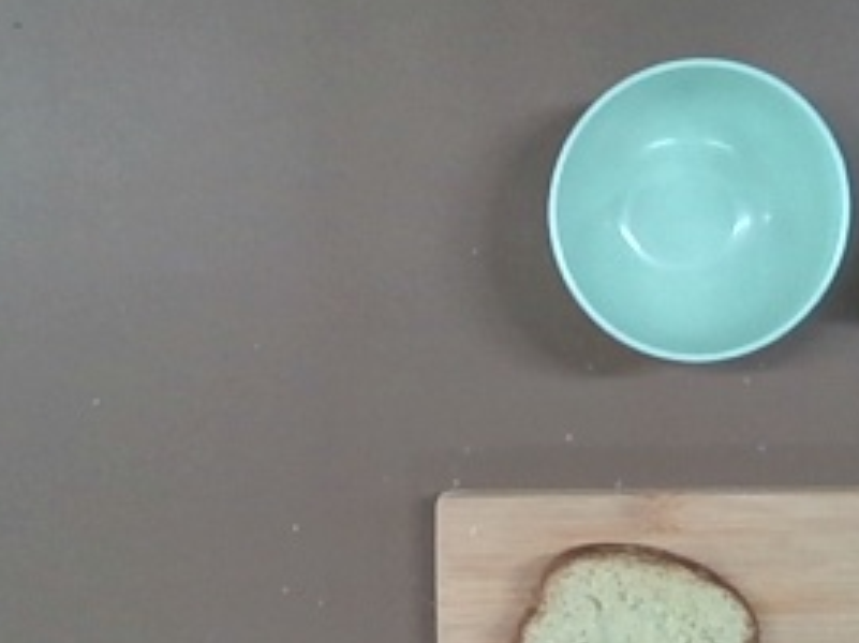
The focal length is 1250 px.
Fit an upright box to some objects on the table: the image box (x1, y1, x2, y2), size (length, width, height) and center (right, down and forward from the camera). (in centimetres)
- mint green bowl: [547, 58, 849, 363], [11.9, 11.6, 4.9], [11.0, -4.5, 52.7] cm

